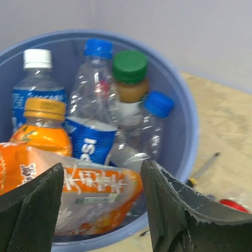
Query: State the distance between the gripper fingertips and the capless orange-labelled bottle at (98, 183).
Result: 46 millimetres
